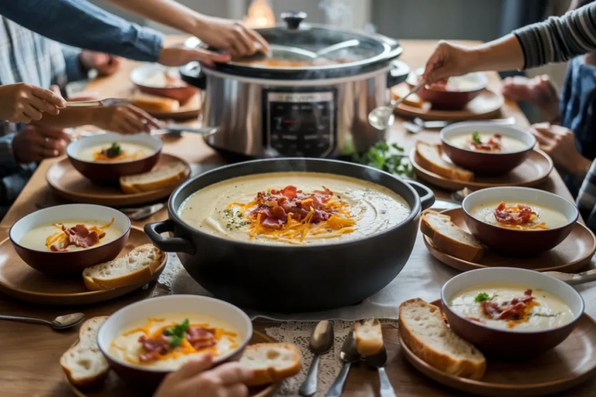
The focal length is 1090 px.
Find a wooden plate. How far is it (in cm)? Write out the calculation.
Pixel: (99, 193)
Edge pixels: (49, 185), (188, 176)
Span in pixels = sqrt((188 - 49)^2 + (185 - 176)^2) = 139 px
Actual span: about 21.2 cm
Depth = focal length * actual span / span in pixels = 1090 * 21.2 / 139 = 166.2 cm
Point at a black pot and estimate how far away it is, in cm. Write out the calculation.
Pixel: (293, 263)
Edge pixels: (154, 244), (412, 244)
Span in pixels = 412 - 154 = 258 px
Actual span: about 30.0 cm
Depth = focal length * actual span / span in pixels = 1090 * 30.0 / 258 = 126.7 cm
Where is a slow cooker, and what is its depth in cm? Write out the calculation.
Pixel: (298, 92)
Edge pixels: (204, 110), (407, 71)
Span in pixels = sqrt((407 - 204)^2 + (110 - 71)^2) = 207 px
Actual span: about 33.4 cm
Depth = focal length * actual span / span in pixels = 1090 * 33.4 / 207 = 175.9 cm
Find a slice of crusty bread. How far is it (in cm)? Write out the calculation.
Pixel: (438, 341)
Edge pixels: (399, 307), (480, 378)
Span in pixels = sqrt((480 - 399)^2 + (378 - 307)^2) = 108 px
Actual span: about 11.9 cm
Depth = focal length * actual span / span in pixels = 1090 * 11.9 / 108 = 120.1 cm
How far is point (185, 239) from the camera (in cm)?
127.6
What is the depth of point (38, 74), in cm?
216.7
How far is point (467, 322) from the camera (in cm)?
117.7
